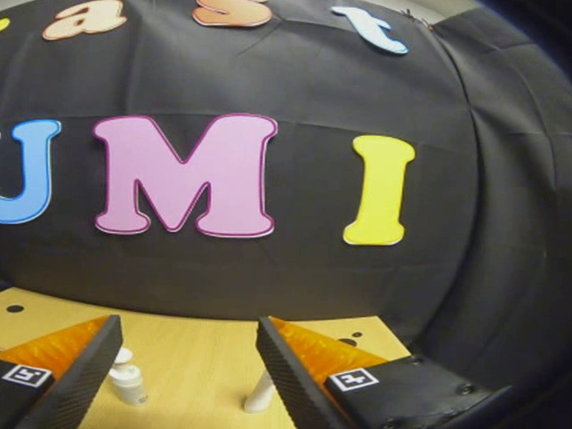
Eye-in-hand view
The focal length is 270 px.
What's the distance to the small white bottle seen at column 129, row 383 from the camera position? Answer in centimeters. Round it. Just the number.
25
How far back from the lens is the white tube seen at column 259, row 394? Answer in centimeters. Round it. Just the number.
32
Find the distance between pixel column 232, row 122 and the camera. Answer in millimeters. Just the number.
493
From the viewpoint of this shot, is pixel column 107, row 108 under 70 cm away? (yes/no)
Yes.
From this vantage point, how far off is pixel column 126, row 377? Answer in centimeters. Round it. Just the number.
25
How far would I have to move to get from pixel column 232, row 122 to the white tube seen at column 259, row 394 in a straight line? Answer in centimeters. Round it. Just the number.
54
